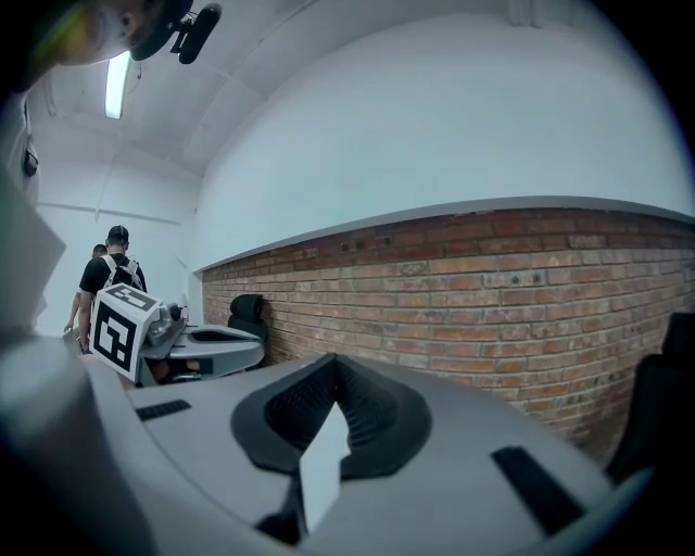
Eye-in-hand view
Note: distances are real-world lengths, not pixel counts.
How much is the distance from the spot at pixel 365,341 to the spot at pixel 307,278? Answer: The Euclidean distance from the spot at pixel 365,341 to the spot at pixel 307,278 measures 41.1 centimetres.
How much is the distance from the spot at pixel 475,214 to the spot at pixel 406,298? Answer: The Euclidean distance from the spot at pixel 475,214 to the spot at pixel 406,298 measures 38.2 centimetres.
How much is the distance from the spot at pixel 356,169 to the spot at pixel 249,249? Answer: The Euclidean distance from the spot at pixel 356,169 to the spot at pixel 249,249 measures 72.7 centimetres.
